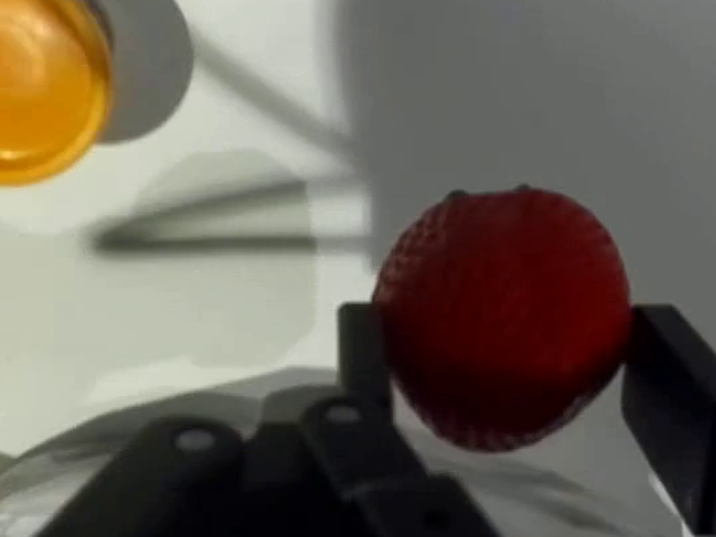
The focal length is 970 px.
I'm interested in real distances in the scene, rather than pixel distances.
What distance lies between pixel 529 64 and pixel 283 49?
0.229ft

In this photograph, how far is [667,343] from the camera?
5.97 inches

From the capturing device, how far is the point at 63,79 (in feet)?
0.709

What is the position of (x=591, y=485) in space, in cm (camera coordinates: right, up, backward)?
(7.8, -7.3, -33.3)

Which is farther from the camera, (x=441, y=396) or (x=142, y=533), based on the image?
(x=441, y=396)

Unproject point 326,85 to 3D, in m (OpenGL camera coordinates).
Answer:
(-0.009, 0.052, -0.274)

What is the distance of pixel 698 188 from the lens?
295 millimetres

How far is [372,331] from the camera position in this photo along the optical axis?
6.01 inches

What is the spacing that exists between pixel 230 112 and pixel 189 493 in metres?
0.181

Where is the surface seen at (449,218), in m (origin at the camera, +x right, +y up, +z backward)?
(0.015, 0.008, -0.163)

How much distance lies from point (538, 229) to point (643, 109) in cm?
14.3

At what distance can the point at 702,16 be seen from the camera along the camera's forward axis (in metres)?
0.275

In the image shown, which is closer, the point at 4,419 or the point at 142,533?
the point at 142,533

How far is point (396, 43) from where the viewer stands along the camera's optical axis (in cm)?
27.1

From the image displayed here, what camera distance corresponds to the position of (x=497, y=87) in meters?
0.278

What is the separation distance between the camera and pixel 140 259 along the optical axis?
0.948ft

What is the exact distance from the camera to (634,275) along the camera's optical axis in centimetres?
30.4

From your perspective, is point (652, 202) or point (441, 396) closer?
point (441, 396)

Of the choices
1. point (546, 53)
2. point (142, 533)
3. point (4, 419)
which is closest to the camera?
point (142, 533)

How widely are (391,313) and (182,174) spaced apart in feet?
0.443

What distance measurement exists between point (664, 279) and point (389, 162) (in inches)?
3.74

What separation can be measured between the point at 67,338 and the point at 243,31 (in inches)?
4.27

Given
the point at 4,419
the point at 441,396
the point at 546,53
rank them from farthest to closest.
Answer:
the point at 4,419 > the point at 546,53 > the point at 441,396
